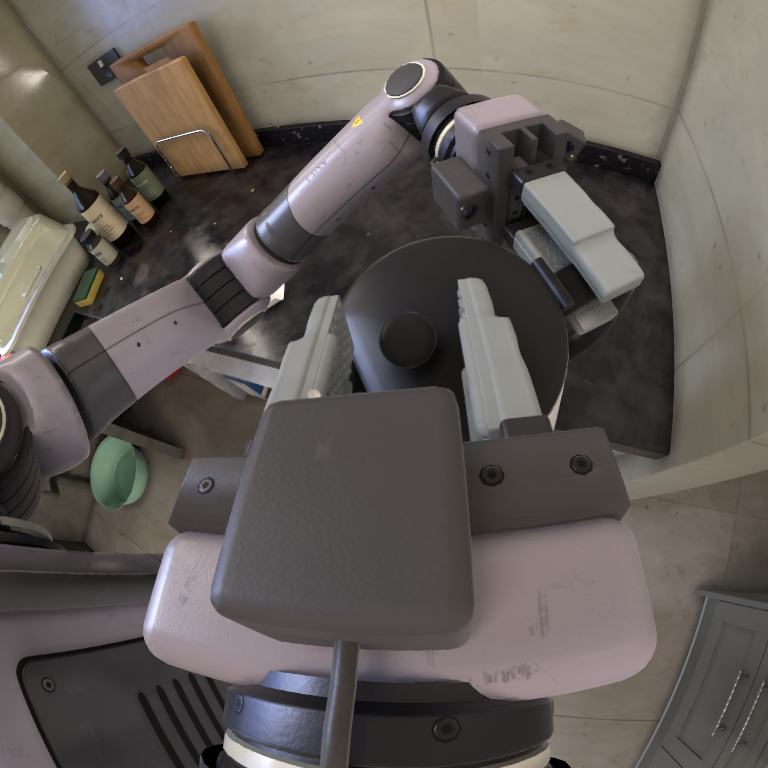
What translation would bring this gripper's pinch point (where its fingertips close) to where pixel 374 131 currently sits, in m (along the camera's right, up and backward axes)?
(-0.015, 0.165, -0.093)

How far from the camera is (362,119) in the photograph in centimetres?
24.9

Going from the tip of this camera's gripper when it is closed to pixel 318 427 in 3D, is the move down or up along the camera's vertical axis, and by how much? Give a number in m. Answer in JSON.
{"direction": "down", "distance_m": 0.035}

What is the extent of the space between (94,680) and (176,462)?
1.52 m

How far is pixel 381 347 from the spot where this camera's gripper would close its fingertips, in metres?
0.02

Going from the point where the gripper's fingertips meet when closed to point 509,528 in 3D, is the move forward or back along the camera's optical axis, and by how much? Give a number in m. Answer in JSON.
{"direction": "back", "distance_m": 0.095}

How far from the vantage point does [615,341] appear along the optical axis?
0.47m

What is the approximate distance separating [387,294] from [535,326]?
0.237 ft

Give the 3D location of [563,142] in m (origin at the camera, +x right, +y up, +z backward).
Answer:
(0.099, 0.133, -0.164)

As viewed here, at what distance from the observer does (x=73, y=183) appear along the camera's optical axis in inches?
22.95

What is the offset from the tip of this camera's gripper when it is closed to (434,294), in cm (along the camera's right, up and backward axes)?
(1.6, 1.3, -1.9)

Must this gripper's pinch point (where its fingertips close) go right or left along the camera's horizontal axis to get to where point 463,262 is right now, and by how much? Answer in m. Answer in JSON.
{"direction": "right", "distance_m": 0.031}

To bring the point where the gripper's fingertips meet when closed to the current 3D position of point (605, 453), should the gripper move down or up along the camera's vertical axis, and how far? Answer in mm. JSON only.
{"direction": "down", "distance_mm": 42}

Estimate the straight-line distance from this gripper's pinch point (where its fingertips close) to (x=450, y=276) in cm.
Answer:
3.8

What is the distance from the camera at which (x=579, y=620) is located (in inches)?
1.74

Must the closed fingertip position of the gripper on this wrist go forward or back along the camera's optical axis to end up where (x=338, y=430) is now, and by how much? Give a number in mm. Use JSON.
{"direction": "back", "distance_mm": 102}

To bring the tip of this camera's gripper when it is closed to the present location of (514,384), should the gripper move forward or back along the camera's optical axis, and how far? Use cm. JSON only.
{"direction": "back", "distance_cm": 6.0}

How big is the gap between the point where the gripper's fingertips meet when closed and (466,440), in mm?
59

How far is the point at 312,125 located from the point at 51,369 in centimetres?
78.3

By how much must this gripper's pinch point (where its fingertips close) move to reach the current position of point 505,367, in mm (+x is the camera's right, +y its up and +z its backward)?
(26, -24, 55)
